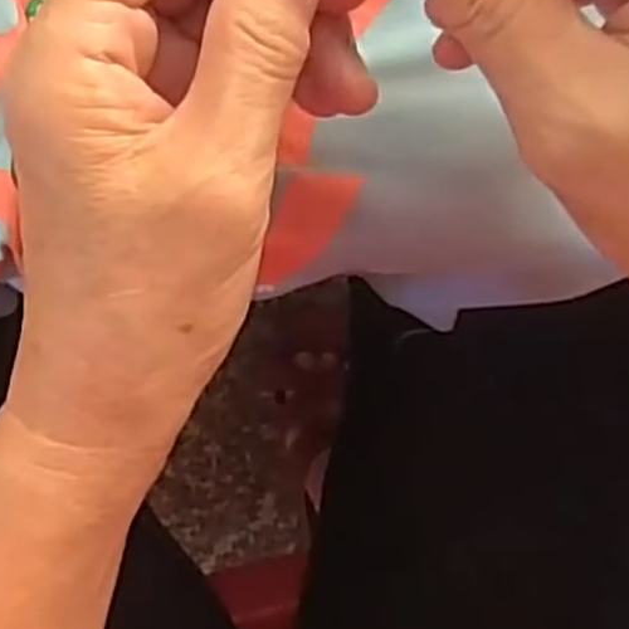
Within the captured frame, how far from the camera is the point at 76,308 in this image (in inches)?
7.93

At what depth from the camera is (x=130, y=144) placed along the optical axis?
192 mm

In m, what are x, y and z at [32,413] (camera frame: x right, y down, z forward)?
(-0.065, 0.023, 0.213)

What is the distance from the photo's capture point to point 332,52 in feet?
0.724

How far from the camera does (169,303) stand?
0.643 feet

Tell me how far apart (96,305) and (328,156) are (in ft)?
0.315

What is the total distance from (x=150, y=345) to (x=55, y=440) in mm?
33

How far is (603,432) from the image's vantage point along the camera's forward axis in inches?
15.79

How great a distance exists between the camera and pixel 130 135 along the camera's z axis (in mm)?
193

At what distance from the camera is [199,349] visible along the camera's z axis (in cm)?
20.7

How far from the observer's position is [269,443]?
0.806 m

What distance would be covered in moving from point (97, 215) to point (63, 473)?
0.198 ft

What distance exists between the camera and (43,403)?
0.211m

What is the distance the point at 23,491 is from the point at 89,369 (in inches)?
1.37

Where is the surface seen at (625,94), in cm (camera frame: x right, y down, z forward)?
(5.8, -4.2, 18.6)

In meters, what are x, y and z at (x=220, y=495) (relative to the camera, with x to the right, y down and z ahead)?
(-0.081, 0.147, 0.804)

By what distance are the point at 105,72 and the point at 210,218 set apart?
0.127 feet

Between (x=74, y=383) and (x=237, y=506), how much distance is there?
2.028ft
